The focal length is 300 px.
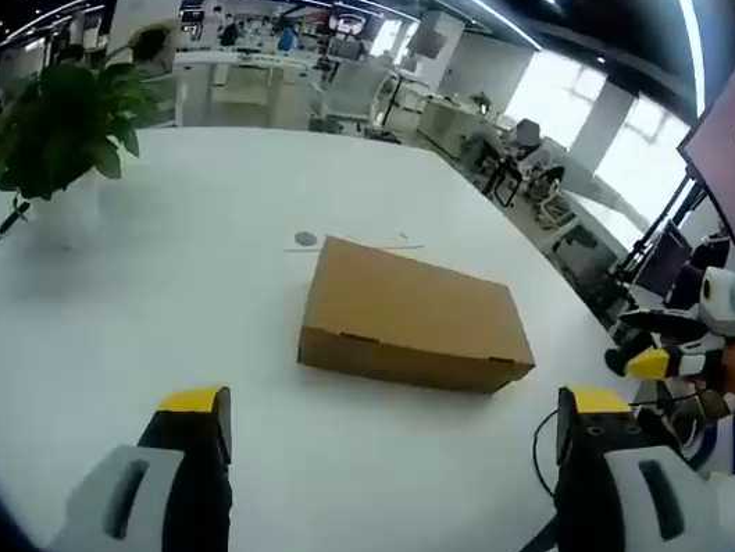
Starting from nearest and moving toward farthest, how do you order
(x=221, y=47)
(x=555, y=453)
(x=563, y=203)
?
(x=555, y=453) → (x=563, y=203) → (x=221, y=47)

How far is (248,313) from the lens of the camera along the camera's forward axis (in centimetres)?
37.1

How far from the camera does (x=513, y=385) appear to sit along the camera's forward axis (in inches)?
16.06

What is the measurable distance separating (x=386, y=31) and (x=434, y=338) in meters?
6.238

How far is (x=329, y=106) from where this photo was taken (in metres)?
2.094

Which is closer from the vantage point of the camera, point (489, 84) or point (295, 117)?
point (295, 117)

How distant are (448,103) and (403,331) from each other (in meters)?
3.997

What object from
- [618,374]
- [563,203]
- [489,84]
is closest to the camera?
[618,374]

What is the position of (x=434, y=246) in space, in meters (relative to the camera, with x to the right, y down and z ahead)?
(0.143, -0.062, 0.618)

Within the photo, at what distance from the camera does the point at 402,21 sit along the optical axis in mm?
4147

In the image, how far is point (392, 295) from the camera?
1.145 feet

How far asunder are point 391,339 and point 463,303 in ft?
0.421

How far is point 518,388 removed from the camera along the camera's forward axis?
1.333ft

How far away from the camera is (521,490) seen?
0.276m

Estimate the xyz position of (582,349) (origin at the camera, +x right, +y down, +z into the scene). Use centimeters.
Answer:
(48.7, 17.6, 52.3)

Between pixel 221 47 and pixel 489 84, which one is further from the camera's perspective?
pixel 489 84

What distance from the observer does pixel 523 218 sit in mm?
3013

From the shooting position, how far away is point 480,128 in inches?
135.20

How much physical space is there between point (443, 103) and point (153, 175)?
3809mm

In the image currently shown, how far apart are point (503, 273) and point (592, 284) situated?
2444 millimetres

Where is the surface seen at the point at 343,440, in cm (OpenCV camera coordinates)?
(-2.9, 18.4, 29.2)

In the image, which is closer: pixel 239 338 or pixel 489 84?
pixel 239 338

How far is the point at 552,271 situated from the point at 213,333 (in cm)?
83.5
